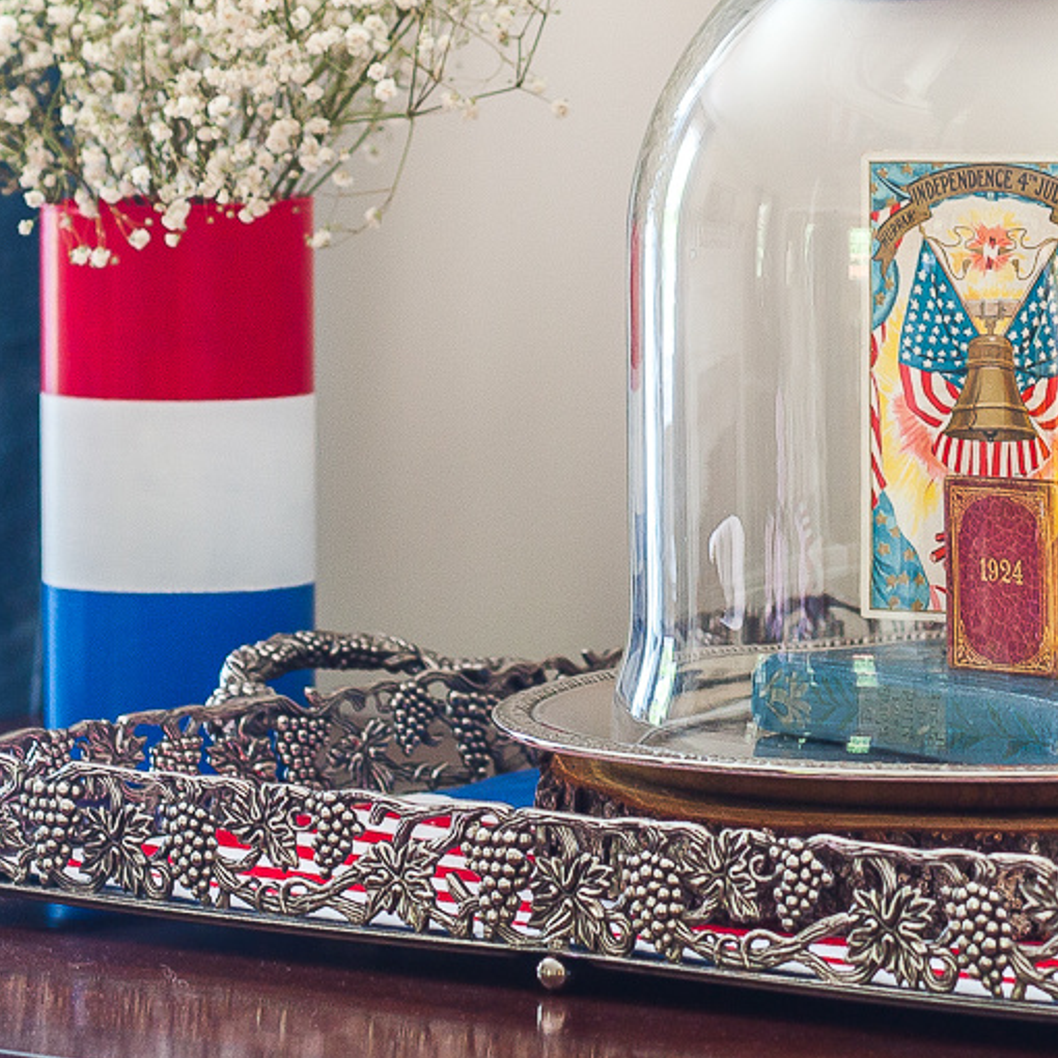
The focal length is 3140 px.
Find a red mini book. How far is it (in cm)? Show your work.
Position in the image: (1013, 575)
Edge pixels: (1005, 480), (1023, 673)
Span in the image = √((1023 − 1005)² + (673 − 480)²) = 194 px
True span ≈ 5.6 cm
Depth = focal length × true span ÷ span in the image = 3140 × 5.6 ÷ 194 = 90.6 cm
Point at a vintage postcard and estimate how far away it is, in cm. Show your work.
Position in the image: (986, 357)
Edge pixels: (944, 615), (1007, 162)
Span in the image = √((1007 − 944)² + (615 − 162)²) = 457 px
True span ≈ 13.5 cm
Depth = focal length × true span ÷ span in the image = 3140 × 13.5 ÷ 457 = 92.8 cm
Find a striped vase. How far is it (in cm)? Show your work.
Position in the image: (171, 453)
Edge pixels: (146, 706), (200, 208)
Span in the image = √((200 − 146)² + (706 − 208)²) = 501 px
True span ≈ 18.9 cm
Depth = focal length × true span ÷ span in the image = 3140 × 18.9 ÷ 501 = 118.5 cm
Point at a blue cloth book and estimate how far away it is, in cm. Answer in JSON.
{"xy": [1021, 708], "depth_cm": 88.3}
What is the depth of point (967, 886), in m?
0.826
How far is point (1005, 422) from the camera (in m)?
0.920
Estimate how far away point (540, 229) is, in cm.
134.3
